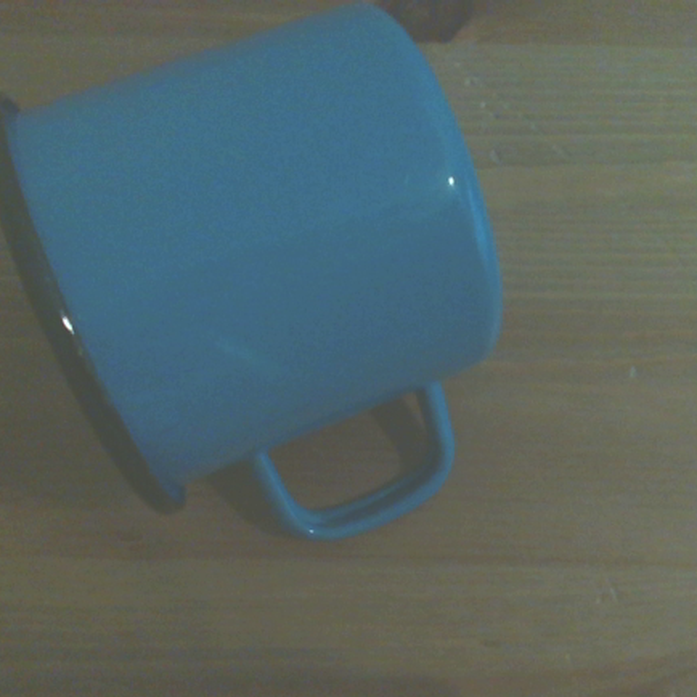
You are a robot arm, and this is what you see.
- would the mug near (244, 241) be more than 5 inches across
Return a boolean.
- false
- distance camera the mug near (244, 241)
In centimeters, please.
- about 16.7 centimeters
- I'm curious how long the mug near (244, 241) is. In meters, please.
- about 0.114 meters
